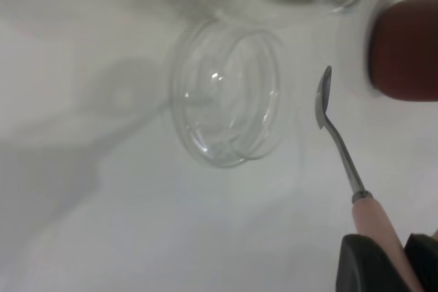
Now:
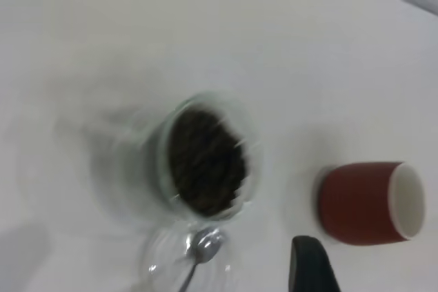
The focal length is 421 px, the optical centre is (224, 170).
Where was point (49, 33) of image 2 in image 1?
out of view
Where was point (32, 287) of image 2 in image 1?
[39, 78]
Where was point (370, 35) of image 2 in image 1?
out of view
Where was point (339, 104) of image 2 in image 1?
out of view
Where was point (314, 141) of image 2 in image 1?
out of view
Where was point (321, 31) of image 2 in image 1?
out of view
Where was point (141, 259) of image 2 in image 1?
[180, 71]
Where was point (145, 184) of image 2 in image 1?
out of view
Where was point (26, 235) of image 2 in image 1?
out of view
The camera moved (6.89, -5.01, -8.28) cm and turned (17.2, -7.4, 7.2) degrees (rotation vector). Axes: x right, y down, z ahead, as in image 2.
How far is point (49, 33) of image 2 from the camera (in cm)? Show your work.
In image 1: out of view, so can't triangulate
Depth ≈ 30.5 cm
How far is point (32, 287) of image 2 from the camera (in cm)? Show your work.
In image 1: (39, 78)
Lens distortion: small
Without the rotation = (39, 78) rotated by (-17.2, 7.4, -7.2) degrees = (101, 226)
Disparity in x = 101 − 32 = 69 px
Pixels from centre = 101 − 224 = -123 px
Depth = (focal length × move right − pixels from centre × move ahead) / disparity = (421 × 6.89 − (-123) × (-8.28)) / 69 = (2900.69 − 1018.44) / 69 = 1882.25 / 69 = 27.3 cm
